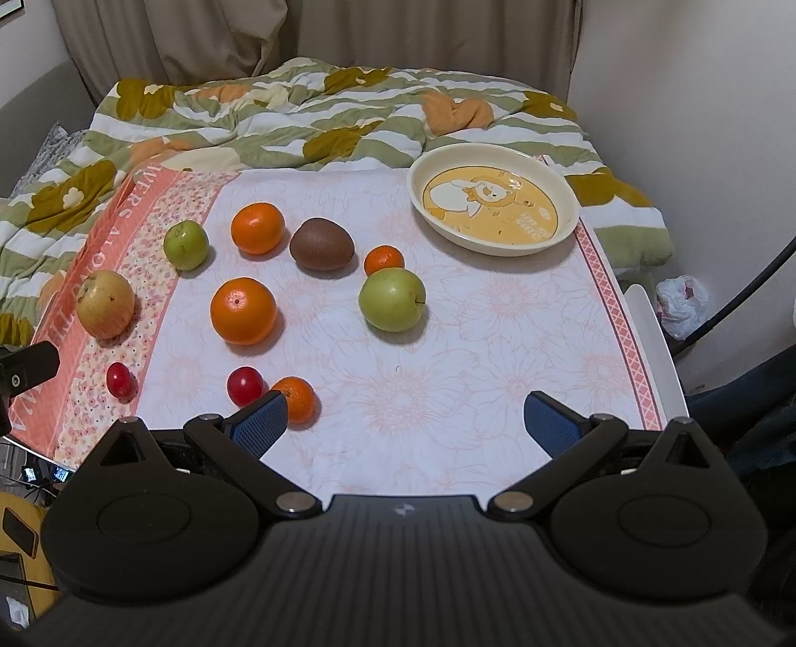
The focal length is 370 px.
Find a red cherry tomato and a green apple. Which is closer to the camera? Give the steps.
Red cherry tomato: pixel (244, 382), depth ≈ 26.2 cm
Green apple: pixel (393, 295), depth ≈ 29.2 cm
Compare the depths: 26.2 < 29.2
Closer to the camera: red cherry tomato
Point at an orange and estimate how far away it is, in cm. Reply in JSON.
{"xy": [242, 306], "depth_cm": 28.2}
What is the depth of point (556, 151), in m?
0.827
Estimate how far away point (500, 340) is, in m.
0.318
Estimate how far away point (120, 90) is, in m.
0.801
